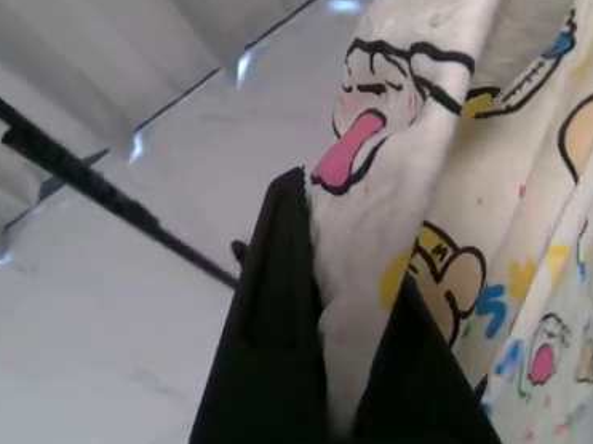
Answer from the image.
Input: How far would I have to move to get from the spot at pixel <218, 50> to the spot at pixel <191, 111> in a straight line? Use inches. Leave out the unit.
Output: 8.0
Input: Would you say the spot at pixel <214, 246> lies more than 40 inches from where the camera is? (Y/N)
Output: Y.
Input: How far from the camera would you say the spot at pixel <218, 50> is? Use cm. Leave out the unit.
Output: 149.1
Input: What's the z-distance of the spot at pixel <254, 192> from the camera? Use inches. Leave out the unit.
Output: 53.4
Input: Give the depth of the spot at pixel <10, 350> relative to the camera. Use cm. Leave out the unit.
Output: 143.2
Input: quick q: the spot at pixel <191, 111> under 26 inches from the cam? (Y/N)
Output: N.
